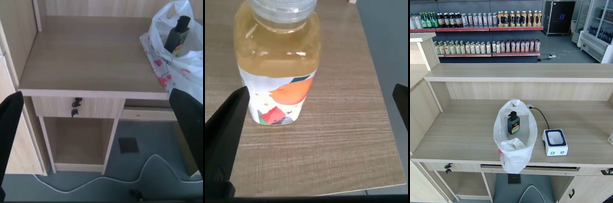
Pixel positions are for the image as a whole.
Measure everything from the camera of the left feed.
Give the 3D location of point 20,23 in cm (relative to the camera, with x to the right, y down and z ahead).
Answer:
(-22.2, -21.4, 50.4)

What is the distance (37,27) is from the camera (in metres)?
0.68

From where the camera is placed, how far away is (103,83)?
21.61 inches

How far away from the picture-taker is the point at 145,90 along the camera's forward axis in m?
0.55

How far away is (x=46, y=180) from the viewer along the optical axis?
94.5 centimetres

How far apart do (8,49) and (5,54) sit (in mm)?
15

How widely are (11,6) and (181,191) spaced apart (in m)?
1.08

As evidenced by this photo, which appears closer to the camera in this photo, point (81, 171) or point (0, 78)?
point (0, 78)

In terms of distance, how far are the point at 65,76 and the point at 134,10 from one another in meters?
0.45

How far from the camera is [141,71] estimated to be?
0.60 m

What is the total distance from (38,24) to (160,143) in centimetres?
91.9

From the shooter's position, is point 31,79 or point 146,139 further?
point 146,139

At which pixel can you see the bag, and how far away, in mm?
[188, 60], 490 mm

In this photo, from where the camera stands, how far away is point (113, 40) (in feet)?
2.27

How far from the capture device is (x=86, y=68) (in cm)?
58.3

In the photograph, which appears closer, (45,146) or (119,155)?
(45,146)

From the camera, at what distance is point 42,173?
879 mm

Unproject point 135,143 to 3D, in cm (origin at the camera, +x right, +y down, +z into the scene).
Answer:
(19.5, 24.5, 114.3)
